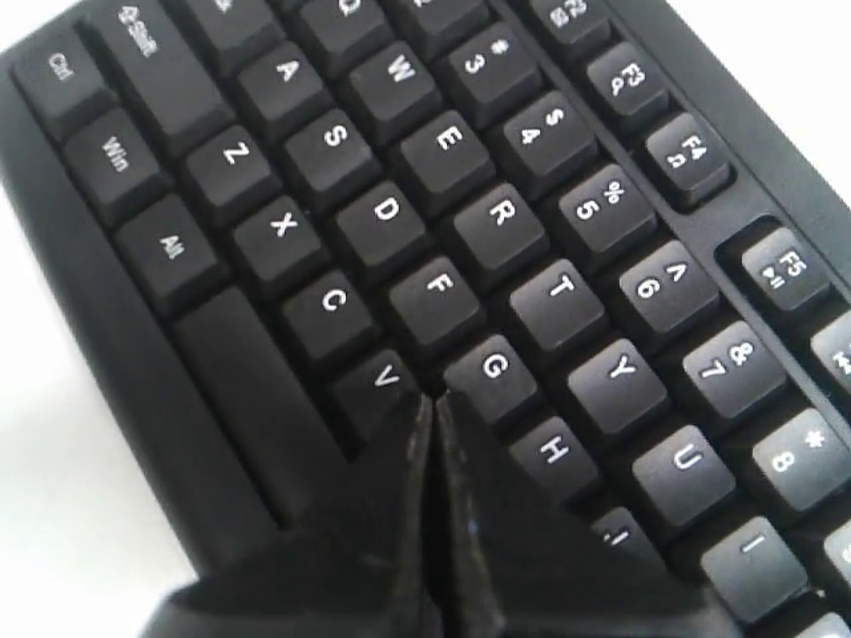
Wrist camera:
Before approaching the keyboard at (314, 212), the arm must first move 24 mm left and 42 mm up.
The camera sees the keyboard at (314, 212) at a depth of 135 mm.
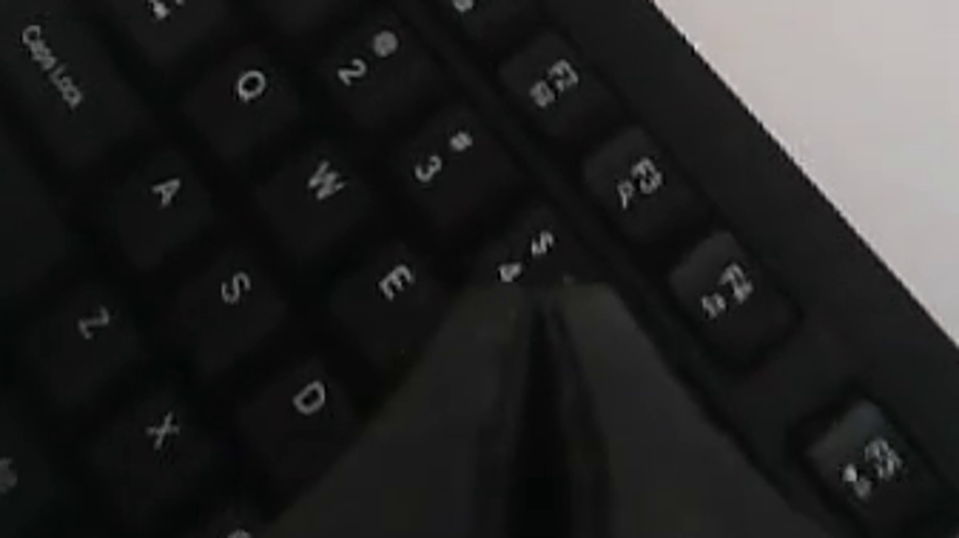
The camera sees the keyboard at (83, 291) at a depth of 206 mm.
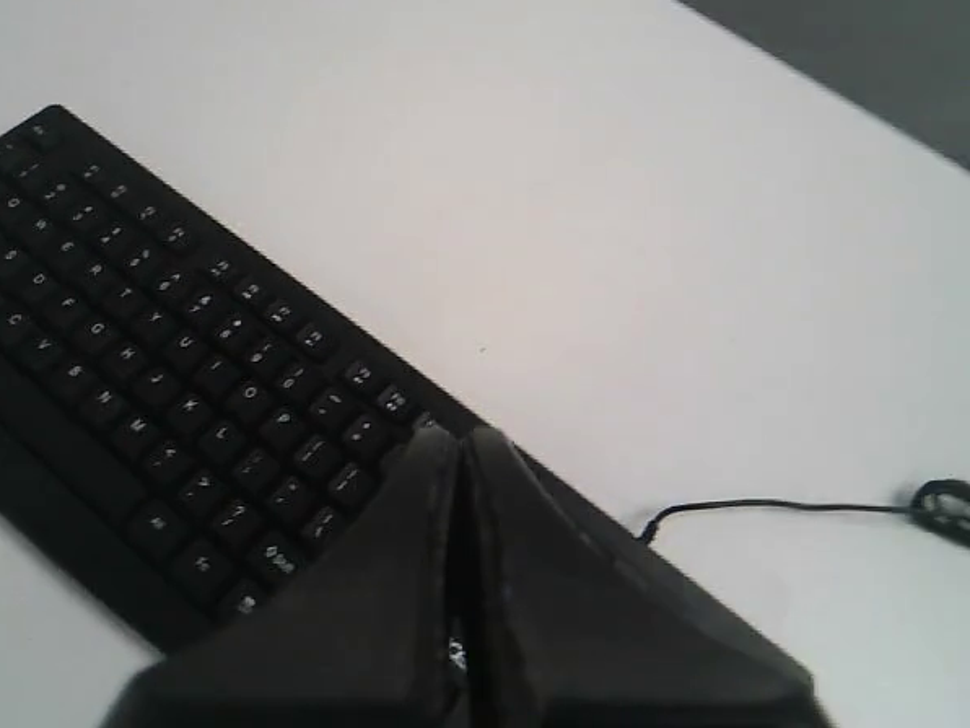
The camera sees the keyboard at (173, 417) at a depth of 331 mm.
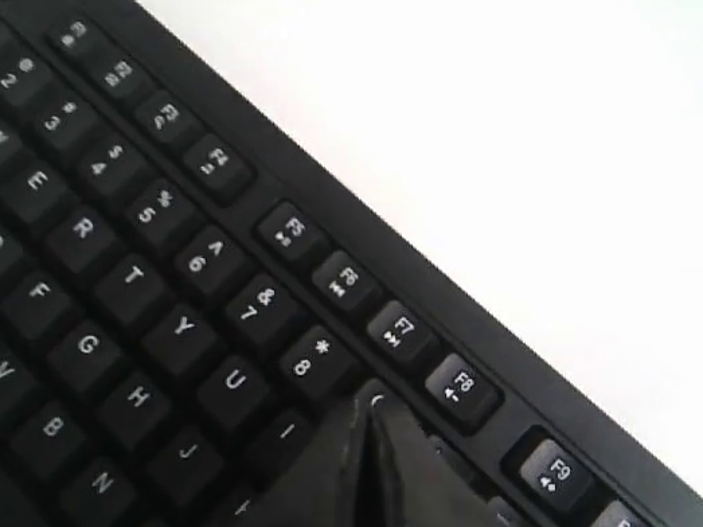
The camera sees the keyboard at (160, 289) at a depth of 167 mm.
